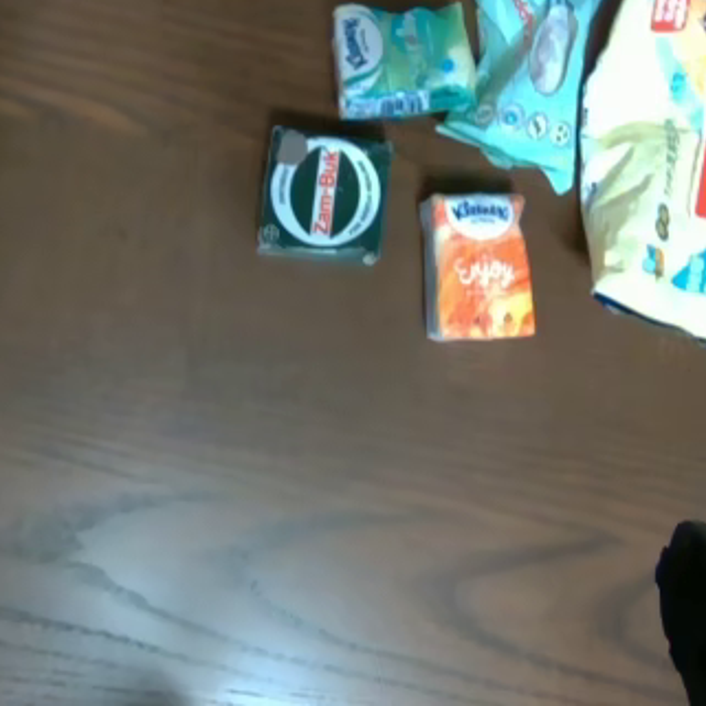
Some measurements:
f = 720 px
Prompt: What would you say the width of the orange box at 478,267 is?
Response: Roughly 53 mm.

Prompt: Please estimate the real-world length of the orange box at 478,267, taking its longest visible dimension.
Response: Roughly 75 mm.

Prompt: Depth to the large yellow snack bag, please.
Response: Roughly 382 mm.

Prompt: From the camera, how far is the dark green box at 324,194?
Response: Roughly 364 mm.

